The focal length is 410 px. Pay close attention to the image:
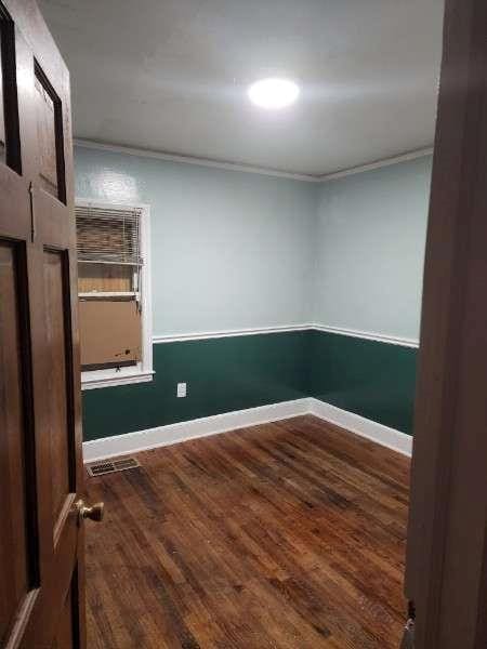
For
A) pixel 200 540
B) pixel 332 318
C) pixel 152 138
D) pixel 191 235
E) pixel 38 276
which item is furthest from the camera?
pixel 332 318

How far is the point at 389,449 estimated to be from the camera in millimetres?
3352

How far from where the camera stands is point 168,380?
3.37 meters

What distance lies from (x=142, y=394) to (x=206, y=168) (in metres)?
1.91

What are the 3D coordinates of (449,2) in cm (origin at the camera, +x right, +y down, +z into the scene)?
(24, -37, 47)

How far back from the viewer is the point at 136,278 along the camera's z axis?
3.16 m

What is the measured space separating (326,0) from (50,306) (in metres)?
1.29

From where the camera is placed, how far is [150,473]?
9.62ft

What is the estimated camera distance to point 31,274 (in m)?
0.71

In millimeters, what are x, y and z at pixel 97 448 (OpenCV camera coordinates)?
(-1111, 946, 3100)

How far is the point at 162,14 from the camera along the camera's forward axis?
140 cm

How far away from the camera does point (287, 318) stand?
3.96 metres

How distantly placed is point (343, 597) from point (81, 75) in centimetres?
266

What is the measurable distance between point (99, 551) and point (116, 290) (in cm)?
177

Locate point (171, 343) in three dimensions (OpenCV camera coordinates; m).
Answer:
(-0.59, 0.16, 3.34)

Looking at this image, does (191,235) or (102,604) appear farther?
(191,235)

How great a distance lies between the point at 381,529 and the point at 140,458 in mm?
1806

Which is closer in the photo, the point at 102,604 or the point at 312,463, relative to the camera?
the point at 102,604

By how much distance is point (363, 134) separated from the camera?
8.70 feet

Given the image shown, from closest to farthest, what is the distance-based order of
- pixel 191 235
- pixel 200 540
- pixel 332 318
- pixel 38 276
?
pixel 38 276, pixel 200 540, pixel 191 235, pixel 332 318

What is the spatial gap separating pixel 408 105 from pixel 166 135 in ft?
4.91

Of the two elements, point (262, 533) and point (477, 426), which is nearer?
point (477, 426)

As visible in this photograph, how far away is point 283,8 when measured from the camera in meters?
1.34
